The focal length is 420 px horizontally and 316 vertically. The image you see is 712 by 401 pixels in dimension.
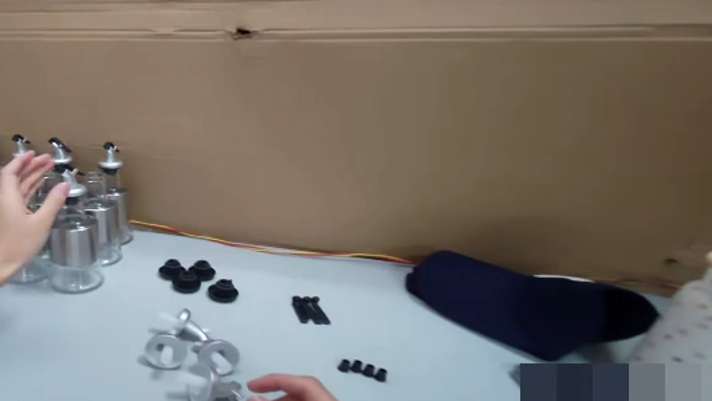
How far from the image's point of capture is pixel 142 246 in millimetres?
527

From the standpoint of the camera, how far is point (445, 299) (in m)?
0.55

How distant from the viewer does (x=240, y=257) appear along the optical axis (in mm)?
553

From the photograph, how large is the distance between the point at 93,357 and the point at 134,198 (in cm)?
31.7

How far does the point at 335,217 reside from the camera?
0.62 meters

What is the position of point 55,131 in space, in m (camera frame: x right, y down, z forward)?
(-0.410, -0.134, 0.519)

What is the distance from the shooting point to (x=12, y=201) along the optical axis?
0.892ft

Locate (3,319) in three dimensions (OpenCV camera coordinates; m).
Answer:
(-0.311, 0.162, 0.321)

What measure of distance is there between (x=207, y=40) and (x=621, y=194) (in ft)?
1.64

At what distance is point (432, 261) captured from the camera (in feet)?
1.92

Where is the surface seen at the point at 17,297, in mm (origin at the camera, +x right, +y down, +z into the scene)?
(-326, 145, 357)

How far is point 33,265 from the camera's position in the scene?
0.41 meters

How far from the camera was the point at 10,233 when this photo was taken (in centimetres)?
26.6

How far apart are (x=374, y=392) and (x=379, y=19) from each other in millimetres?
471

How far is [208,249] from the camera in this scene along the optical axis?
0.56 meters
